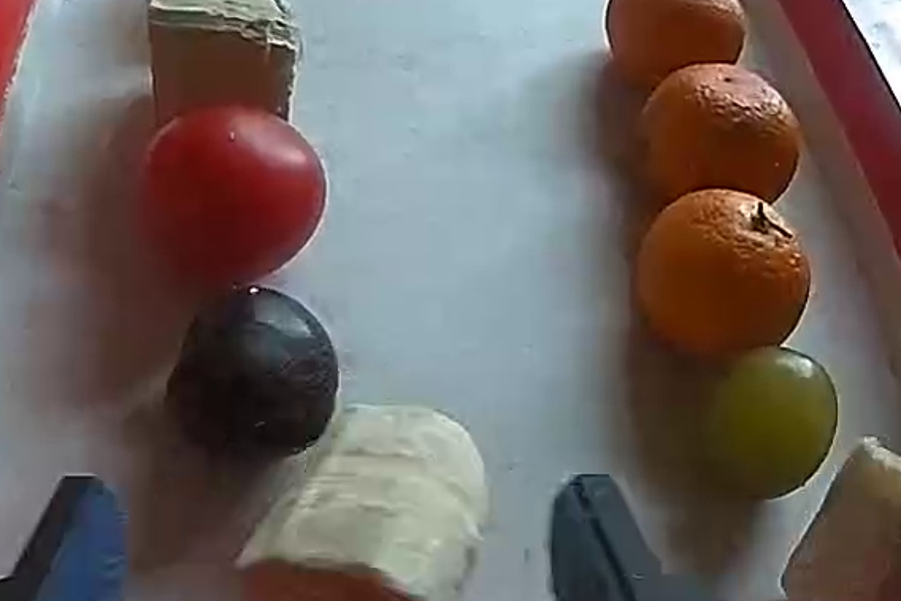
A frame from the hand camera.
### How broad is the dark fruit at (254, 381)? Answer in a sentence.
From the image, the width of the dark fruit at (254, 381) is estimated at 2.5 centimeters.

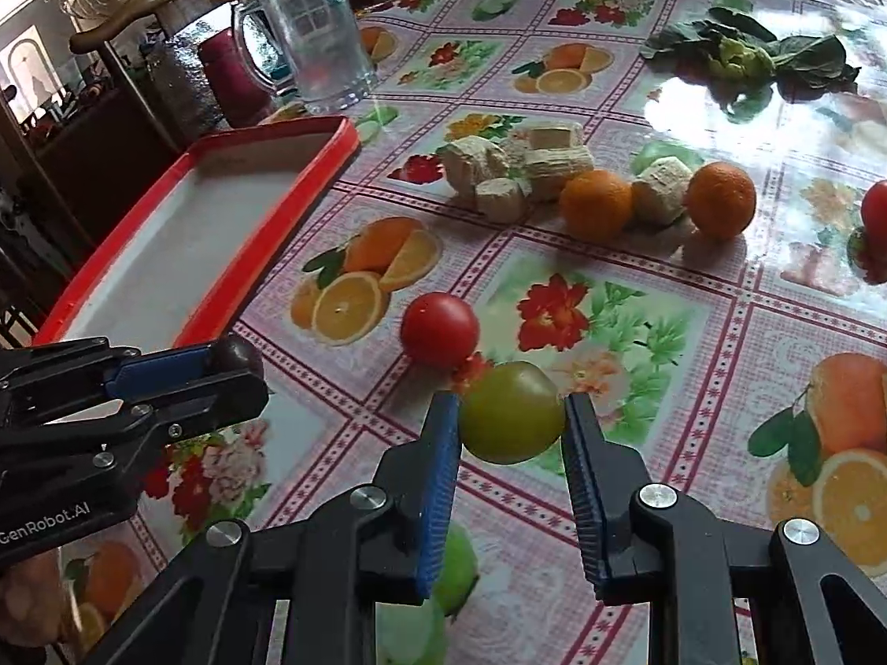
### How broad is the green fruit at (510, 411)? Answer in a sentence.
From the image, the width of the green fruit at (510, 411) is estimated at 2.6 centimeters.

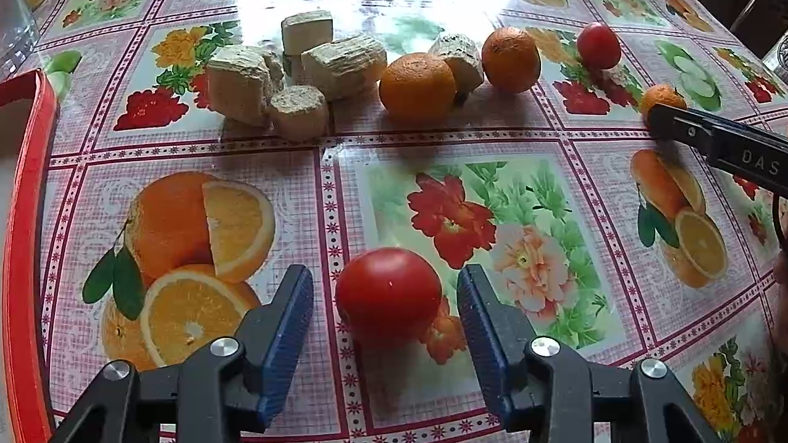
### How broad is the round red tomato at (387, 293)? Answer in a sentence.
From the image, the width of the round red tomato at (387, 293) is estimated at 3.1 centimeters.

